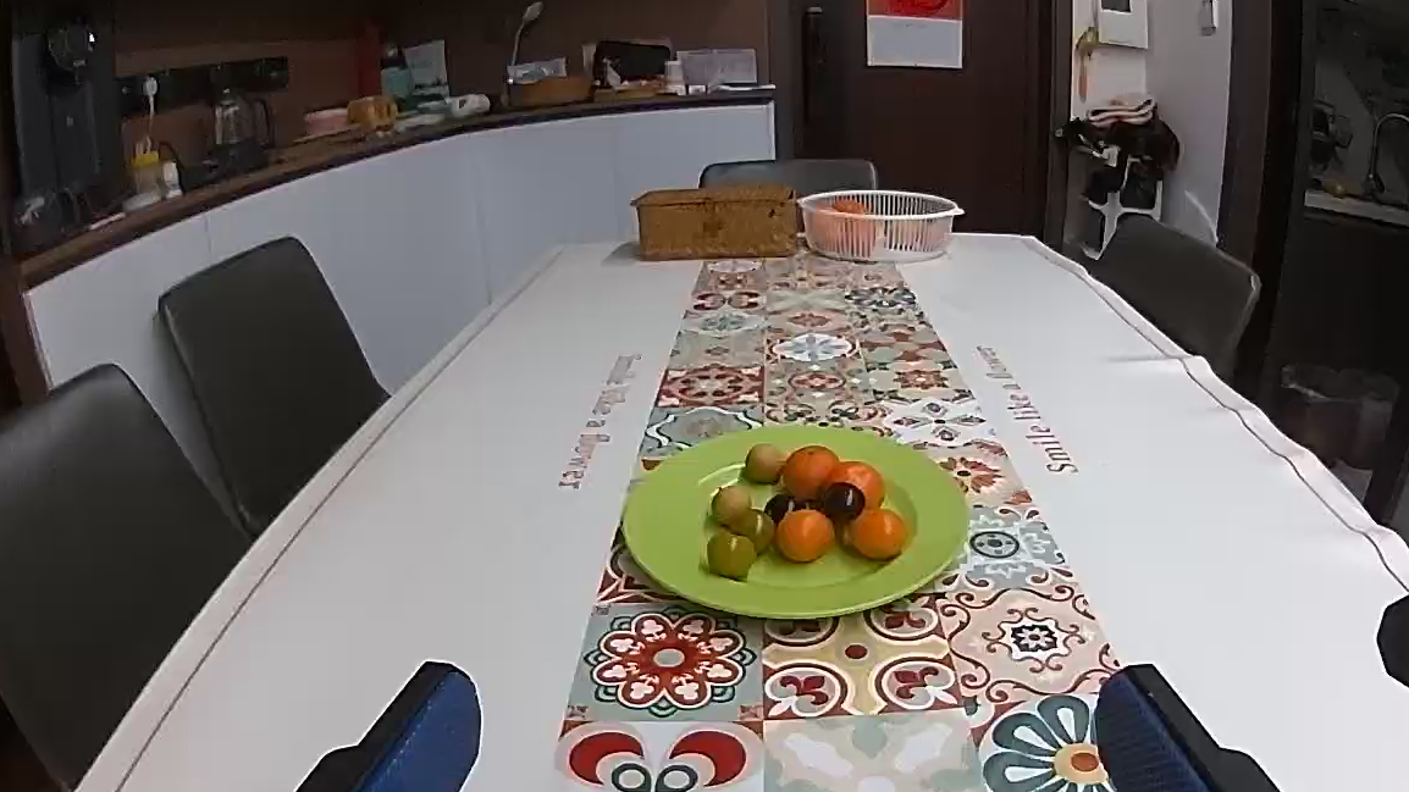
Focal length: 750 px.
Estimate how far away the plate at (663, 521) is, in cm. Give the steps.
True size ≈ 21.9 cm
Edges: (623, 522), (967, 522)
Size in the image = 967 - 623 = 344 px
Distance = focal length × true size / size in the image = 750 × 21.9 / 344 = 47.7 cm
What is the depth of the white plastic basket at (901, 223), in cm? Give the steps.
True size ≈ 23.5 cm
Edges: (804, 225), (951, 225)
Size in the image = 951 - 804 = 147 px
Distance = focal length × true size / size in the image = 750 × 23.5 / 147 = 119.9 cm
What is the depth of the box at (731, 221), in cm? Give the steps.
True size ≈ 25.6 cm
Edges: (638, 226), (797, 218)
Size in the image = √((797 - 638)² + (226 - 218)²) = 159 px
Distance = focal length × true size / size in the image = 750 × 25.6 / 159 = 120.8 cm
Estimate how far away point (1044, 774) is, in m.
0.31
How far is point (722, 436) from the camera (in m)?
0.57
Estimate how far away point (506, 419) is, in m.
0.66
